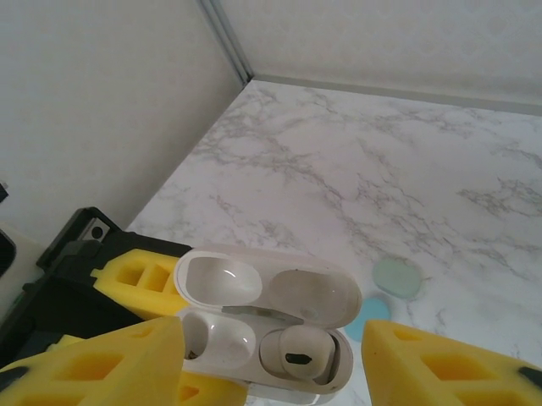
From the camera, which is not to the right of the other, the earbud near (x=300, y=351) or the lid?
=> The lid.
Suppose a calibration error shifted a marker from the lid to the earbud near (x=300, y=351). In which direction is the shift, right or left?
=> Right.
